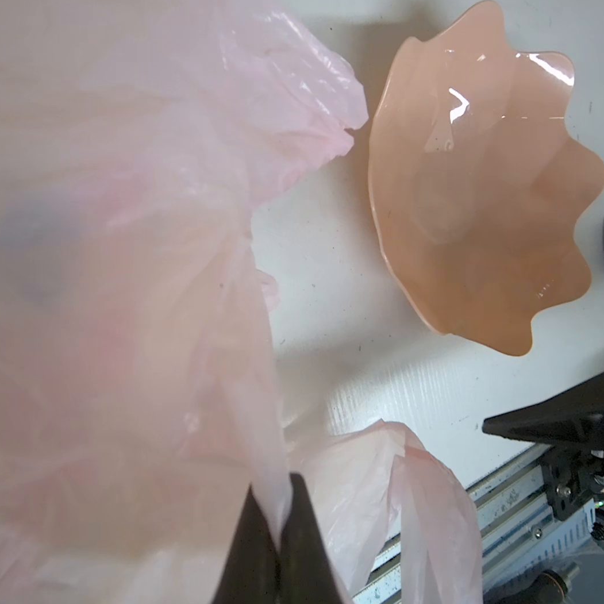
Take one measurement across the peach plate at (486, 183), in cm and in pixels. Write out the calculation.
Real size ≈ 23.3 cm
Opposite edges: (438, 35), (530, 328)
Size in pixels = √((530 − 438)² + (328 − 35)²) = 307 px
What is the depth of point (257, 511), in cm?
7.9
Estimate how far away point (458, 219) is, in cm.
36.0
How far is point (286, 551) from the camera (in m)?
0.070
